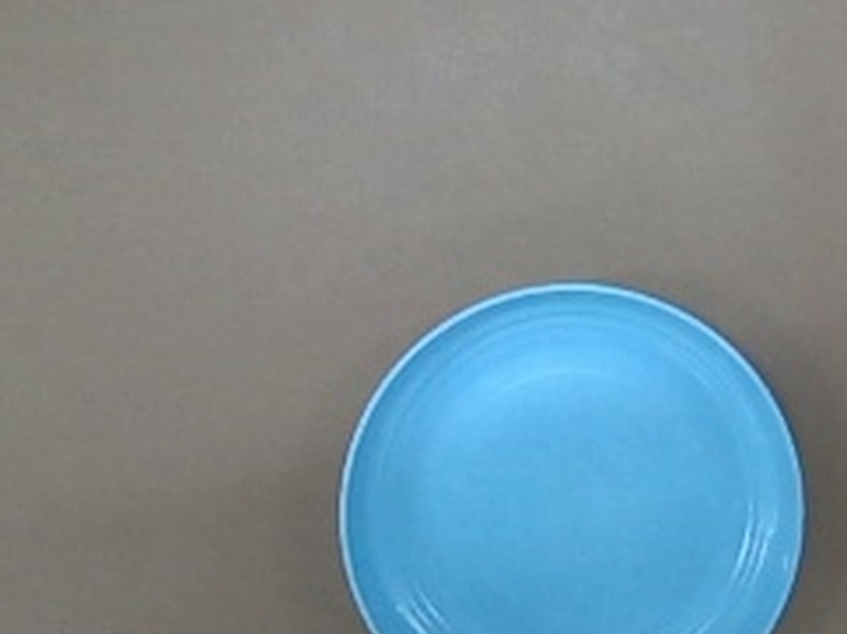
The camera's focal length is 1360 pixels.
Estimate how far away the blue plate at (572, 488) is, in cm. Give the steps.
Real size ≈ 19.7 cm
Opposite edges: (370, 413), (780, 619)
Size in the image = √((780 - 370)² + (619 - 413)²) = 459 px
Distance from the camera = focal length · real size / size in the image = 1360 · 19.7 / 459 = 58.4 cm
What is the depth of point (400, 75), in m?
0.605
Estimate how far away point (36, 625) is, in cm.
59.7
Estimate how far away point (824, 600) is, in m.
0.605
